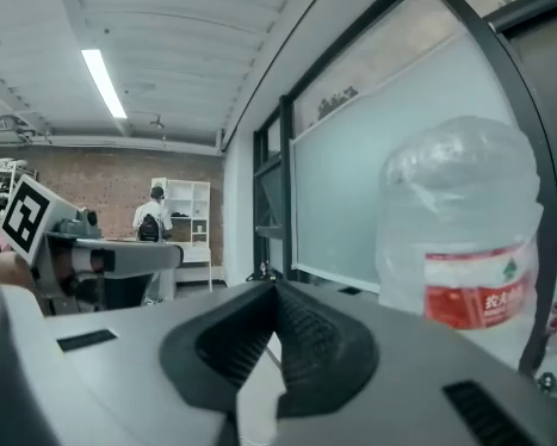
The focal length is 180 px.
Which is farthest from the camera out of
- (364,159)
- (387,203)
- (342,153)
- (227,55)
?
(227,55)

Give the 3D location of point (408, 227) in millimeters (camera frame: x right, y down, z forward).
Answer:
(172, 10, 211)

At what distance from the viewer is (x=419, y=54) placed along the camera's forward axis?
1.727 feet

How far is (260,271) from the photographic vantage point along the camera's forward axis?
2.416 meters

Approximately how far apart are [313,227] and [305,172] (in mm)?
486

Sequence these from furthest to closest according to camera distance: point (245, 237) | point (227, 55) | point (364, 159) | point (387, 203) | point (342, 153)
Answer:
1. point (245, 237)
2. point (227, 55)
3. point (342, 153)
4. point (364, 159)
5. point (387, 203)

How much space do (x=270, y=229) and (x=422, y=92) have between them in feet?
6.157

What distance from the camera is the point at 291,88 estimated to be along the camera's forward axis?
156.4 cm

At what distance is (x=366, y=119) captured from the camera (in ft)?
3.000

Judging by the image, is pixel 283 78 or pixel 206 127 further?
pixel 206 127

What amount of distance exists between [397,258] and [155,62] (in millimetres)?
2449

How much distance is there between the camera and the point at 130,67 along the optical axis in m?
1.160

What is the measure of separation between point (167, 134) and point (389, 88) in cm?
342.7

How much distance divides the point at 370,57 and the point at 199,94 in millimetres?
2056

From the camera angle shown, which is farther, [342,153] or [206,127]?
[206,127]

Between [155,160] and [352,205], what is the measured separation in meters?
3.258

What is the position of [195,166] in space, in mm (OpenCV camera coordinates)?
(-1544, -1006, 3004)

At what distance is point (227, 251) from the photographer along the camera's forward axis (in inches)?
114.13

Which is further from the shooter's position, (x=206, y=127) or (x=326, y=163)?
(x=206, y=127)

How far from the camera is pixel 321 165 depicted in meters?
1.339

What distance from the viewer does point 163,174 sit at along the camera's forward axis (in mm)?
2781

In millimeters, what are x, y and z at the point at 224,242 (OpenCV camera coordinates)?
(-925, 354, 3070)

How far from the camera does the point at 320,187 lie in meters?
1.367
